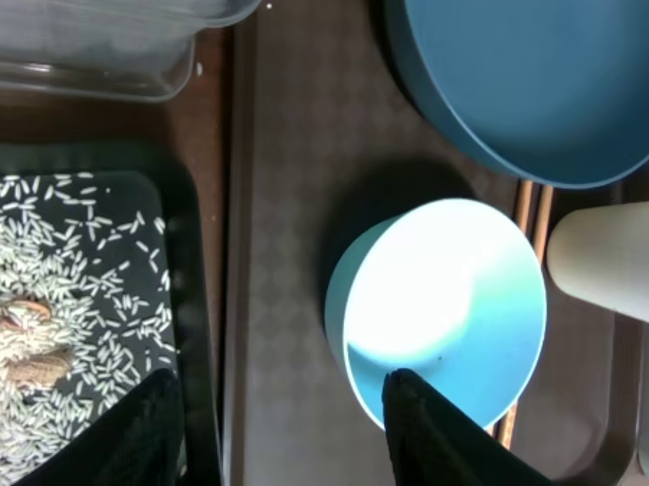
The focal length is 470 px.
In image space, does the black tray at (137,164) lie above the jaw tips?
yes
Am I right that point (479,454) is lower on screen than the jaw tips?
yes
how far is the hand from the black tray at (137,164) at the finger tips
about 5.8 inches
